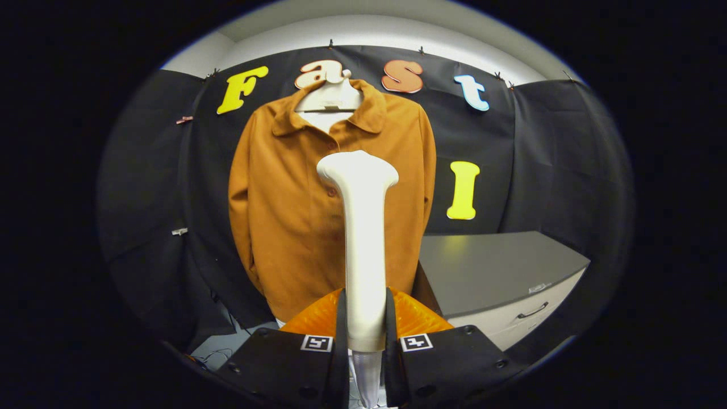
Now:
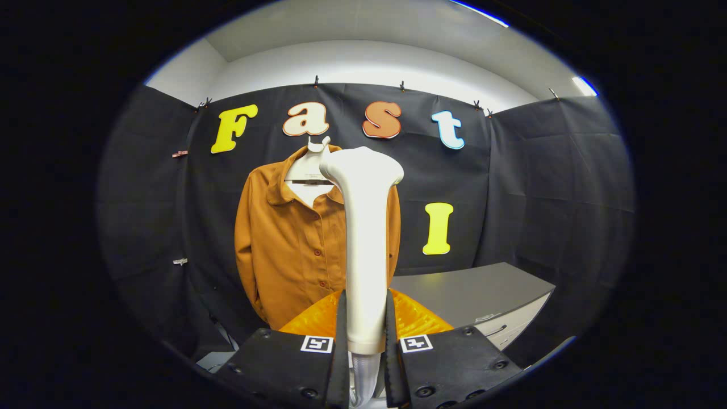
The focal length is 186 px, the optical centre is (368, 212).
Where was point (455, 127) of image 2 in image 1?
[479, 91]
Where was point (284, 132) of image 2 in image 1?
[296, 85]
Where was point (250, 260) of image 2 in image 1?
[245, 209]
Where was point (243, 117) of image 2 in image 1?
[252, 78]
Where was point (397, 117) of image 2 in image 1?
[419, 74]
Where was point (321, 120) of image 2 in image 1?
[337, 74]
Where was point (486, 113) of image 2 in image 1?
[508, 85]
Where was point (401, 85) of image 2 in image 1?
[420, 49]
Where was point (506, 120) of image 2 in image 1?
[528, 92]
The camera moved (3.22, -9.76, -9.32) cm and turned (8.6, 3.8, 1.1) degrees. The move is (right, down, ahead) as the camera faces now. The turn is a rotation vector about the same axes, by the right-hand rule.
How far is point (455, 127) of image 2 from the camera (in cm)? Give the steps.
Same point in image 1: (479, 91)
Lens distortion: too large to triangulate
Estimated depth: about 88.6 cm
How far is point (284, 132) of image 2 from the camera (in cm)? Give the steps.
Same point in image 1: (296, 85)
Lens distortion: too large to triangulate
Estimated depth: about 77.2 cm
